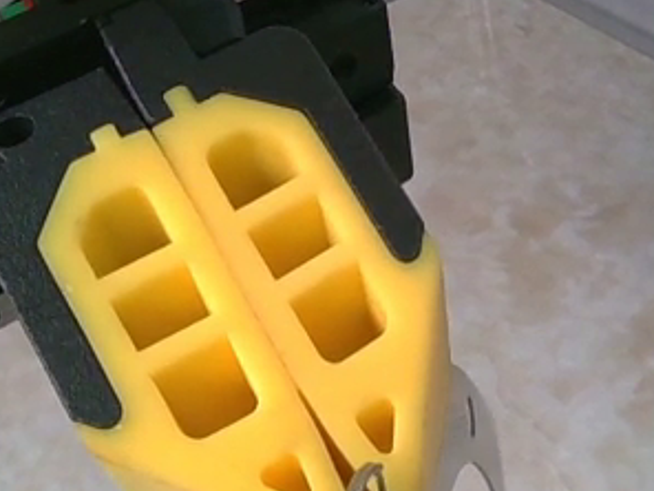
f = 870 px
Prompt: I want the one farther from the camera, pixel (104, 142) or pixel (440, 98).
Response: pixel (440, 98)

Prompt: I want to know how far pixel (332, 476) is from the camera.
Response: 103mm

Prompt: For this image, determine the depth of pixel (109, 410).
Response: 104mm

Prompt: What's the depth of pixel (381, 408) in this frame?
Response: 106mm

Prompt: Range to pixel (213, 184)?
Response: 114mm

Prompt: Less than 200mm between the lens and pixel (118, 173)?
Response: yes

